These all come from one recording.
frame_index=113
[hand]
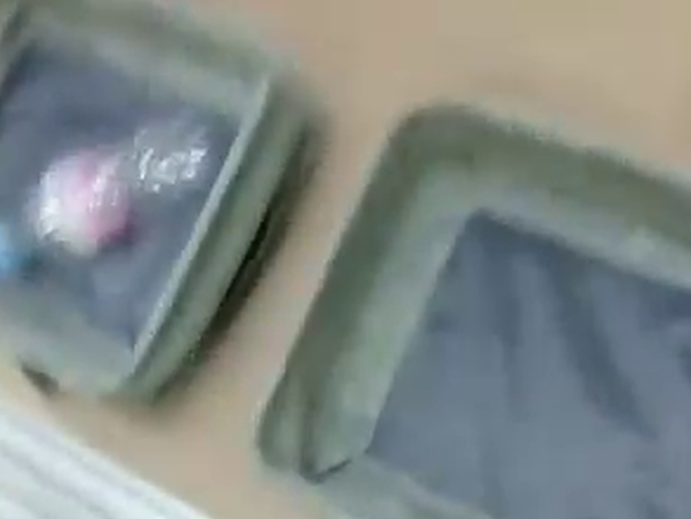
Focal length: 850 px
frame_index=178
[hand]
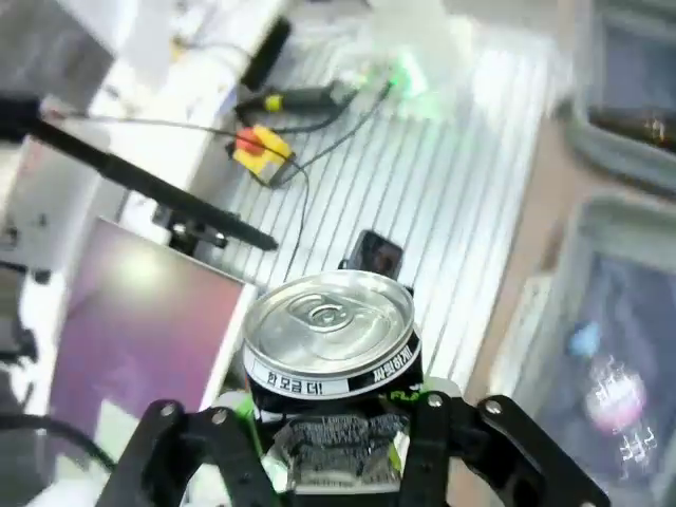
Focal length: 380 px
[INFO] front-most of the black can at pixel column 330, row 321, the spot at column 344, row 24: The black can at pixel column 330, row 321.
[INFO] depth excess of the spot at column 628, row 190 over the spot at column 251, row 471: 24.1 centimetres.
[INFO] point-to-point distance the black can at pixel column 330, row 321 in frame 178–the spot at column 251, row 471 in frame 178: 5.4 centimetres.
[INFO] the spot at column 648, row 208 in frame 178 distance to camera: 25.4 centimetres.
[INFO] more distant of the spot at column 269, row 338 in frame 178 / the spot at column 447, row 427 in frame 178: The spot at column 269, row 338 in frame 178.
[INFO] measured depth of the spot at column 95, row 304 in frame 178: 64.7 centimetres.
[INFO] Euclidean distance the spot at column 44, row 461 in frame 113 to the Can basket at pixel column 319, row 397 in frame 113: 33.9 centimetres.
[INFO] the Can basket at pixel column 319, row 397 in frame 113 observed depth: 47.8 centimetres.
